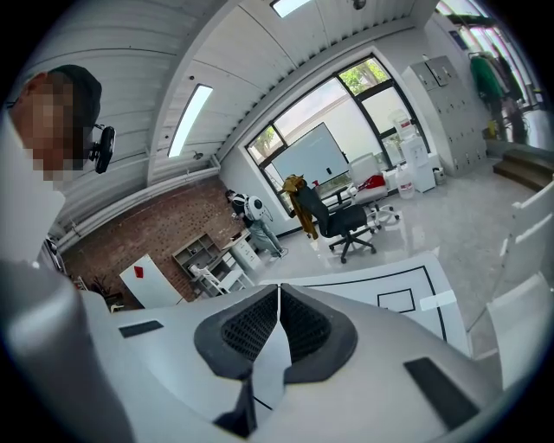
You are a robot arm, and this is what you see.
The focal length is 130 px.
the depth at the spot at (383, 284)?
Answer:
about 0.30 m
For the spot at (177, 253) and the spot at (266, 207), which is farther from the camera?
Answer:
the spot at (266, 207)
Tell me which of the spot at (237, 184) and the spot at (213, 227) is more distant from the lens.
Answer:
the spot at (237, 184)
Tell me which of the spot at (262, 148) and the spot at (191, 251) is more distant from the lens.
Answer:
the spot at (262, 148)
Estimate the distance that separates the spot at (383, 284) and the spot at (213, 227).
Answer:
about 3.21 m
